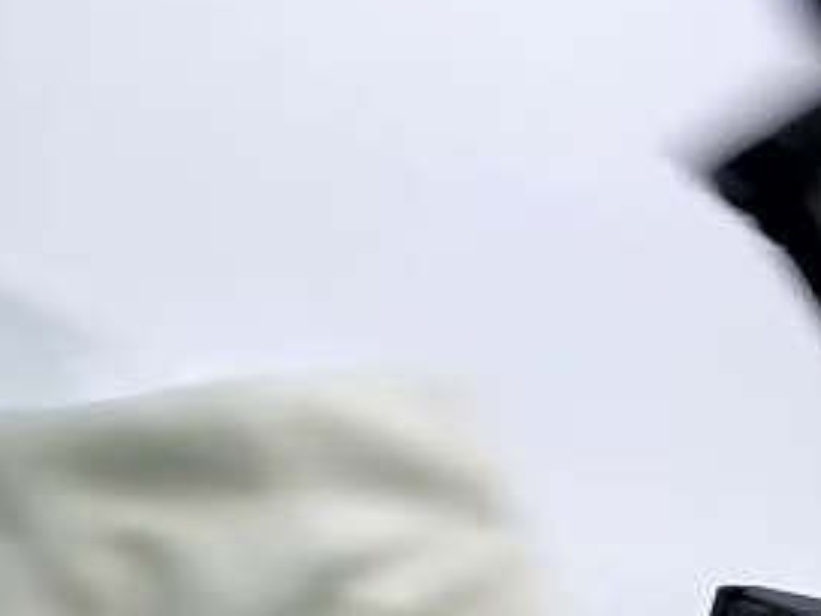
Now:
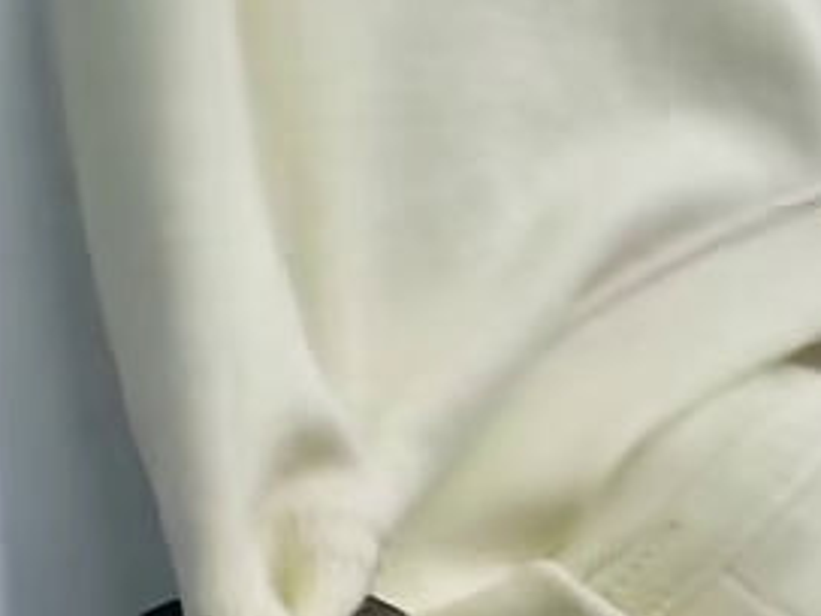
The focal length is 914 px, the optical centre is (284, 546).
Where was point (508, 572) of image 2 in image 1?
out of view
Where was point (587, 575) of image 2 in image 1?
out of view
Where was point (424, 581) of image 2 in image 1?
out of view
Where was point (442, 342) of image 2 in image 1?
out of view
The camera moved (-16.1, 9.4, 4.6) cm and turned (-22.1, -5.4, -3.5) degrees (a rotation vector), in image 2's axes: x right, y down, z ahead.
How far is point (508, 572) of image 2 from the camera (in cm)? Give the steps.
Match in image 1: out of view, so can't triangulate
Depth by eye ≈ 10.0 cm
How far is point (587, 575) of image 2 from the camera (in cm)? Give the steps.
Match in image 1: out of view, so can't triangulate
Depth by eye ≈ 10.2 cm
